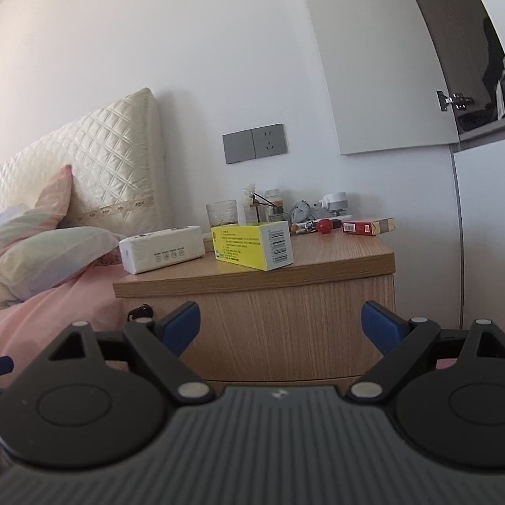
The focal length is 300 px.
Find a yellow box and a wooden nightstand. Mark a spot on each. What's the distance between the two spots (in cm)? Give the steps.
Yellow box: at (264, 247), depth: about 33.1 cm
Wooden nightstand: at (281, 326), depth: about 36.5 cm
Gap across the image: about 10.4 cm
Depth gap = 36.5 - 33.1 = 3.4 cm
Straight-line distance = sqrt(gap across the image^2 + depth gap^2) = sqrt(10.4^2 + 3.4^2) = 10.9 cm
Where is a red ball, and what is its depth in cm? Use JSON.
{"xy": [323, 226], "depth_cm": 56.4}
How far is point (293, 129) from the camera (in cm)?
76.9
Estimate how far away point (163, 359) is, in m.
0.067
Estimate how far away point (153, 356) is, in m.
0.069
